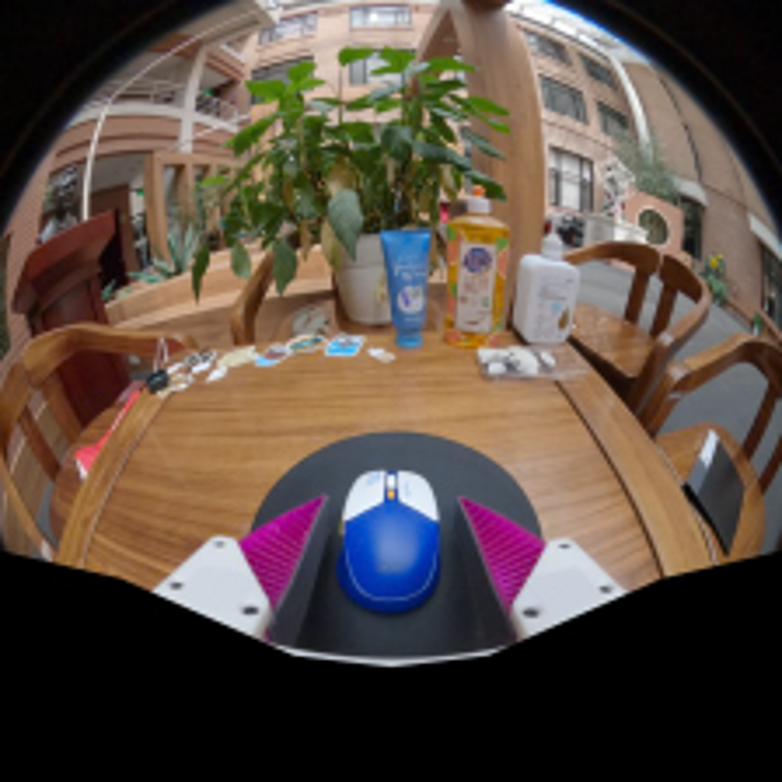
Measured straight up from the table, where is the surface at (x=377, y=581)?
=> It's 28 millimeters up.
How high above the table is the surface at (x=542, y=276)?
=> It's 105 millimeters up.
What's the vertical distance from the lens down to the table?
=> The camera is at 197 millimeters.
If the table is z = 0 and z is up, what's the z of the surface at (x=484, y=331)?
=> Its height is 27 millimeters.
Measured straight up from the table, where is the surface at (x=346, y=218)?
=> It's 161 millimeters up.
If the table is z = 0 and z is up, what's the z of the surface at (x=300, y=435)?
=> It's 0 millimeters up.
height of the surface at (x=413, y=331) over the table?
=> Its height is 22 millimeters.
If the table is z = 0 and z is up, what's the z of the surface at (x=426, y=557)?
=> It's 26 millimeters up.
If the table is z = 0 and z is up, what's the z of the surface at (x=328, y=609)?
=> It's 0 millimeters up.
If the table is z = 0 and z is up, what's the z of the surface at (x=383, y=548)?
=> Its height is 33 millimeters.
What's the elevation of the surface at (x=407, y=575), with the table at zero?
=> It's 28 millimeters up.
